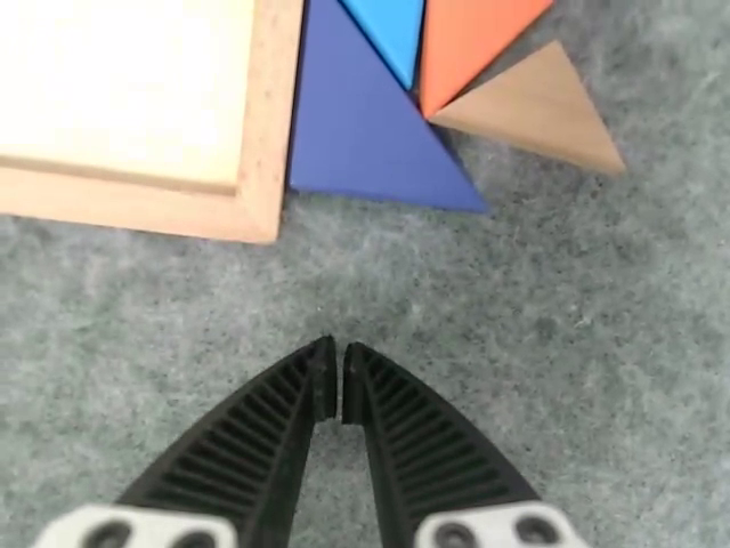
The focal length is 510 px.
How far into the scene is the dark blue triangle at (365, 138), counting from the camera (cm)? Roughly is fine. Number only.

12

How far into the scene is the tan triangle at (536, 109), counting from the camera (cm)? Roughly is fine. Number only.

12

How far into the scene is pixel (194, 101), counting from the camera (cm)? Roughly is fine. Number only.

12

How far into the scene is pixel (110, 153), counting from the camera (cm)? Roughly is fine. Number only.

12

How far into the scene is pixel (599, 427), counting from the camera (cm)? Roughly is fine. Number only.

14

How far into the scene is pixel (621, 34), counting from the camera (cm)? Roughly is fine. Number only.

13

